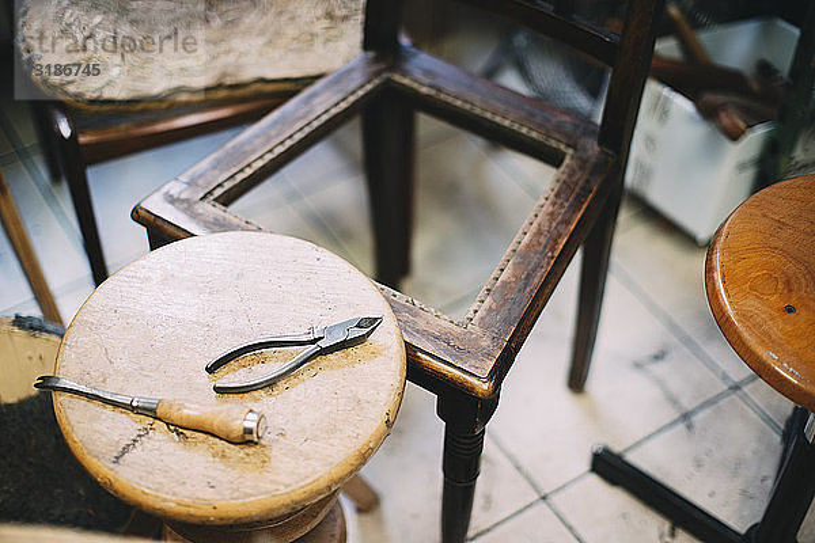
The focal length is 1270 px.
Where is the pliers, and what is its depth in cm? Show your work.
Pixel: (314, 349)
Edge pixels: (212, 387), (381, 321)
Size in pixels = sqrt((381 - 212)^2 + (387 - 321)^2) = 181 px
Actual size: about 17.0 cm
Distance = focal length * actual size / size in pixels = 1270 * 17.0 / 181 = 119.3 cm
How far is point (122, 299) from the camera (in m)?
1.232
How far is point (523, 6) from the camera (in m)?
1.463
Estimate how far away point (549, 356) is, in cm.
180.0
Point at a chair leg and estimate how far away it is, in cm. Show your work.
Pixel: (591, 289)
Edge pixels: (575, 390), (616, 189)
Size in pixels = sqrt((616 - 575)^2 + (390 - 189)^2) = 205 px
Actual size: about 25.7 cm
Distance = focal length * actual size / size in pixels = 1270 * 25.7 / 205 = 159.2 cm
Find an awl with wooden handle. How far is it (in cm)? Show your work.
Pixel: (173, 410)
Edge pixels: (34, 383), (262, 429)
Size in pixels = sqrt((262 - 34)^2 + (429 - 383)^2) = 233 px
Actual size: about 20.5 cm
Distance = focal length * actual size / size in pixels = 1270 * 20.5 / 233 = 111.7 cm
